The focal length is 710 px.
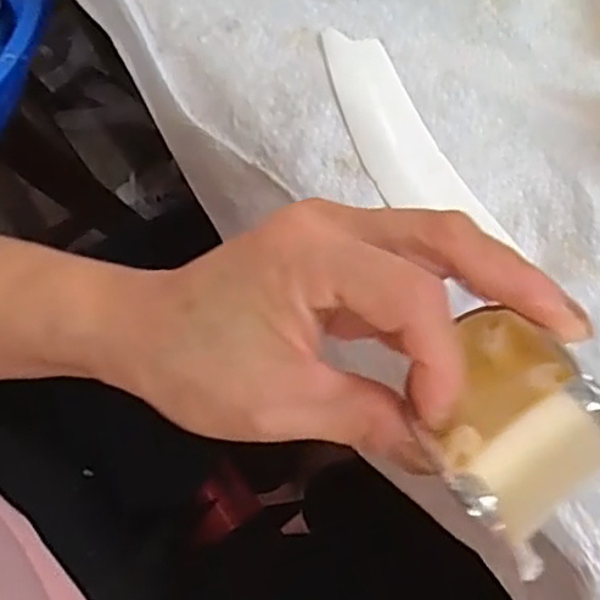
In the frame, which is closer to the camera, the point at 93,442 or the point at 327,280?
the point at 327,280

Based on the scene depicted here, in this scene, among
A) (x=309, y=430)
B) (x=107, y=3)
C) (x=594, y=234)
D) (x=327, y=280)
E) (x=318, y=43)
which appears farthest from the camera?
(x=107, y=3)

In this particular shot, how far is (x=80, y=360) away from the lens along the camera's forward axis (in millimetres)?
231

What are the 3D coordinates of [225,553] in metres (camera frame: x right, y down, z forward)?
(-0.044, 0.152, 0.457)

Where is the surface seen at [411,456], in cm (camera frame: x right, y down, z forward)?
(3.2, 4.3, 20.4)

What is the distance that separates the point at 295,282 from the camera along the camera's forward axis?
0.19 m

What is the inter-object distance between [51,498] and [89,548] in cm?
3.0

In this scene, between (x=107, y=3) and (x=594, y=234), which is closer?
(x=594, y=234)

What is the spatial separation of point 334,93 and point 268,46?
0.139 feet

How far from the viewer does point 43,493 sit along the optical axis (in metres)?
0.37

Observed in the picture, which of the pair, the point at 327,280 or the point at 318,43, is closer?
the point at 327,280

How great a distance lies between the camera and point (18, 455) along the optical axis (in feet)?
1.23

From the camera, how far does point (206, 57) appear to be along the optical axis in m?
0.33

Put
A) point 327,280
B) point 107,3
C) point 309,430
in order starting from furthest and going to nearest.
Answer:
1. point 107,3
2. point 309,430
3. point 327,280

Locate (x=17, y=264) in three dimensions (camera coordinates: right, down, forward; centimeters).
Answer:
(-9.4, -1.3, 24.5)

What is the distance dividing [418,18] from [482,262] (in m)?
0.19

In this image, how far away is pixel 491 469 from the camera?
7.27 inches

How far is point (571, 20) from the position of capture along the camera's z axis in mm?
326

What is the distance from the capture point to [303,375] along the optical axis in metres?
0.21

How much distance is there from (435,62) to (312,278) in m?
0.18

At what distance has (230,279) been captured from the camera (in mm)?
200

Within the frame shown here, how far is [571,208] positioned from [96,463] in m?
0.28

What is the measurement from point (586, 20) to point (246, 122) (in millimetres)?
174
